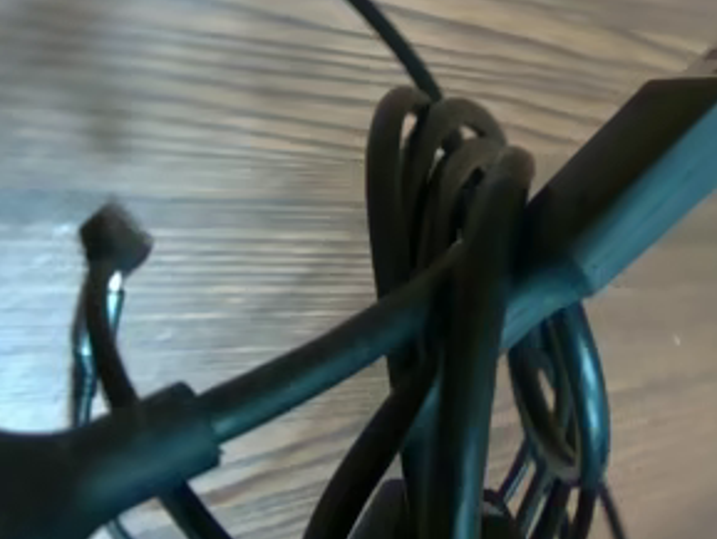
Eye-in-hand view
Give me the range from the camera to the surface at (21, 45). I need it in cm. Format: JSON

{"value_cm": 21.6}

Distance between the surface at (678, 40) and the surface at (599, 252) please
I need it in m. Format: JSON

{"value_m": 0.267}

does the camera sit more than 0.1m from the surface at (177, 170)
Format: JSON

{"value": true}

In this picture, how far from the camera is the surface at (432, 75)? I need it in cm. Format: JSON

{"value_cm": 26.7}

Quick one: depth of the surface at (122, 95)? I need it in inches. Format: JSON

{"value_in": 9.1}

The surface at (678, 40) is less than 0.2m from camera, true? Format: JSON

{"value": false}

